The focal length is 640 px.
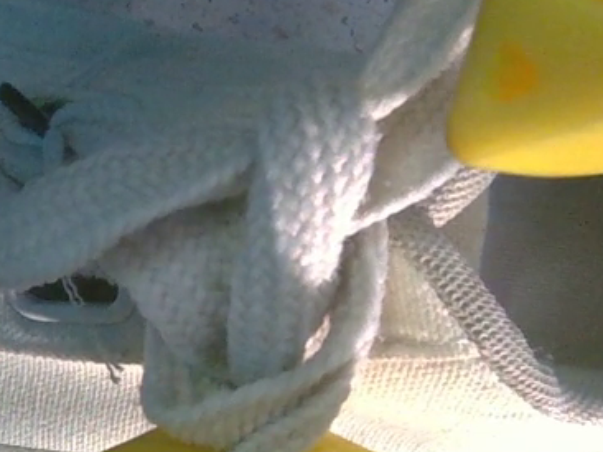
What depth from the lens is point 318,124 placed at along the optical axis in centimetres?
6.4

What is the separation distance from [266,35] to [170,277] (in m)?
0.123

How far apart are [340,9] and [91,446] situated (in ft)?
0.435

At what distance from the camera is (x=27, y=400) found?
106 millimetres

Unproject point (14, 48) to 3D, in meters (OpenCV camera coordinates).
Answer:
(-0.051, -0.031, 0.108)

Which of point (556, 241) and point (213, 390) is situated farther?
point (556, 241)

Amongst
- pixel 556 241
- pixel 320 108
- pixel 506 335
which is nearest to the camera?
pixel 320 108

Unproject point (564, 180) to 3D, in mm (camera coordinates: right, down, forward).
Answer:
(65, -11, 166)

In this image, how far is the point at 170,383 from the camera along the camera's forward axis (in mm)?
71

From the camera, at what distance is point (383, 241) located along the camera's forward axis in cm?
7.3

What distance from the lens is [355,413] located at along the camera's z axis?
96 mm

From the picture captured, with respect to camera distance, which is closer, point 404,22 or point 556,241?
point 404,22

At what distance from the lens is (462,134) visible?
2.41 inches

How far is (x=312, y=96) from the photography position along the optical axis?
65 millimetres

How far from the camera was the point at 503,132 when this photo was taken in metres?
0.056

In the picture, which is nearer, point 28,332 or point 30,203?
point 30,203

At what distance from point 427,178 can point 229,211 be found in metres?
0.023

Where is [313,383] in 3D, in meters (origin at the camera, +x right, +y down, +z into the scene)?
(0.001, 0.017, 0.069)

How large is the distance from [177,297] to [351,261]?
19mm

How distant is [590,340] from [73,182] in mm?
136

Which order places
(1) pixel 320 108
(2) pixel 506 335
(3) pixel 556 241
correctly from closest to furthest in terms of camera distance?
1. (1) pixel 320 108
2. (2) pixel 506 335
3. (3) pixel 556 241

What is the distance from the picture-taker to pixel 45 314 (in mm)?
97
